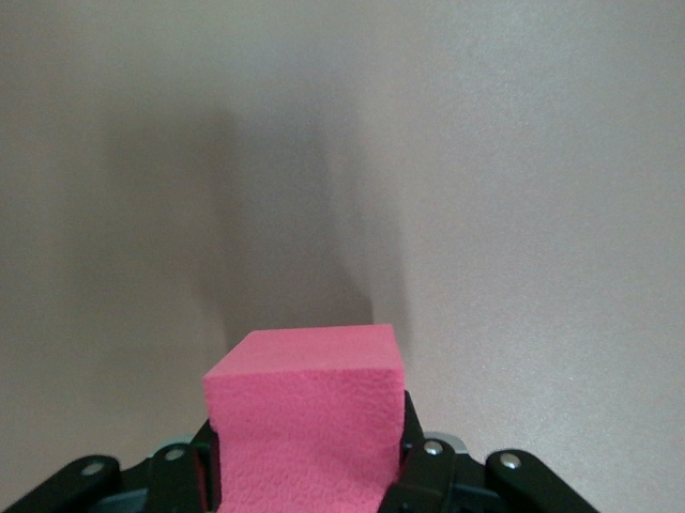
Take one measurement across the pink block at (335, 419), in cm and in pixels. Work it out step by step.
True size ≈ 5.9 cm
Endpoints: (212, 425), (403, 417)
Size in the image = sqrt((403 - 212)^2 + (425 - 417)^2) = 191 px
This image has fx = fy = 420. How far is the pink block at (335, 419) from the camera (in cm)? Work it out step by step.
Distance from the camera = focal length * true size / size in the image = 420 * 5.9 / 191 = 13.0 cm
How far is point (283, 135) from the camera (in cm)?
21.6
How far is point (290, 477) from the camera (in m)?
0.121
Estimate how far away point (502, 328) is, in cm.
19.9
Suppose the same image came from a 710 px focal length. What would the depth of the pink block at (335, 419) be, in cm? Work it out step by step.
Distance from the camera = focal length * true size / size in the image = 710 * 5.9 / 191 = 21.9 cm
